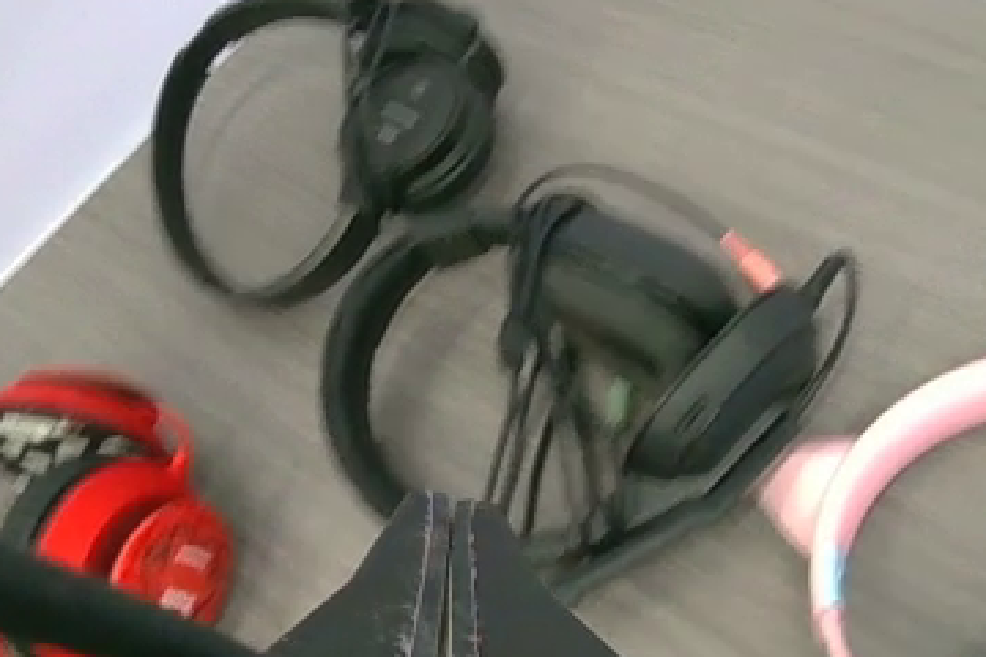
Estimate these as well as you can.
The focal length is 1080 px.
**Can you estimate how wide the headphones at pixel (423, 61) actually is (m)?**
0.179

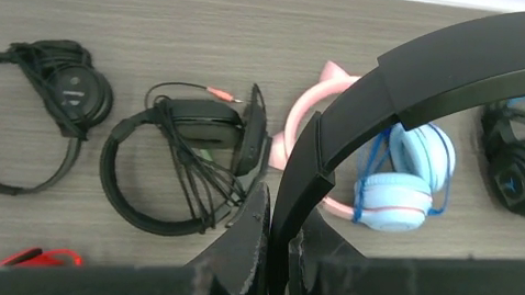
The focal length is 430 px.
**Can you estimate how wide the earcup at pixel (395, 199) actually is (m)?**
0.075

